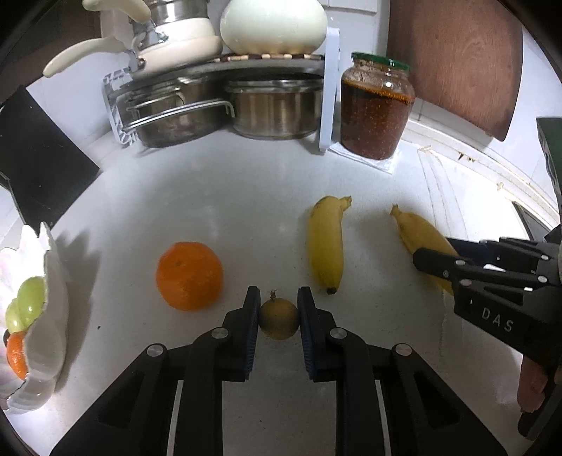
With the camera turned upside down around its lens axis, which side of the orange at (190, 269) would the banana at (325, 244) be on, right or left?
left

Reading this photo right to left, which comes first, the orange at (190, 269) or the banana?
the banana

